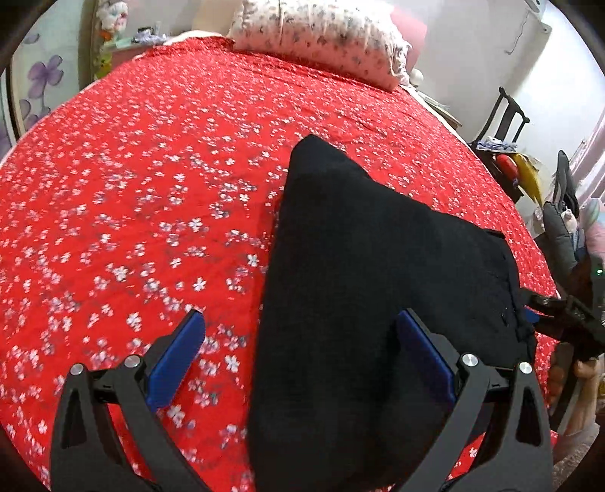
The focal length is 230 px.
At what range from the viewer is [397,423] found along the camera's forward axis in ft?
0.289

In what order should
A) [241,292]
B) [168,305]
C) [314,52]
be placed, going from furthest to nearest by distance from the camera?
[314,52] → [241,292] → [168,305]

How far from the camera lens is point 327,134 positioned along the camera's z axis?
0.338 m

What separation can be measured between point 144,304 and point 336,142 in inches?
12.91

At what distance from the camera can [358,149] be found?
0.338 m

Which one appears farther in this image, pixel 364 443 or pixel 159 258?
pixel 159 258

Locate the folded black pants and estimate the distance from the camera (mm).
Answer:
(362,302), 114 mm

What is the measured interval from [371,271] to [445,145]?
2.308ft

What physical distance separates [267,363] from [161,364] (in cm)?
6.0

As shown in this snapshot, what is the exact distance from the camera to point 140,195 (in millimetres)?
173

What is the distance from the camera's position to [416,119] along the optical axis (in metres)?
0.634

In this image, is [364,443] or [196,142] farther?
[196,142]

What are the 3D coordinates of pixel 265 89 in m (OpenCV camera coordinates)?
(-0.078, -0.338, 0.410)

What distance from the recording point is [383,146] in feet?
1.245

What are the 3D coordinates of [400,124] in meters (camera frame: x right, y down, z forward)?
(0.259, -0.323, 0.510)

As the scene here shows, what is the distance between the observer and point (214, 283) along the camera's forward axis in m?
0.152

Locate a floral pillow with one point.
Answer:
(317, 34)

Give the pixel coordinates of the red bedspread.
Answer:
(132, 189)

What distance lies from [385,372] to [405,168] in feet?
1.118

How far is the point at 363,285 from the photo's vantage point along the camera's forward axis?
11.8 centimetres
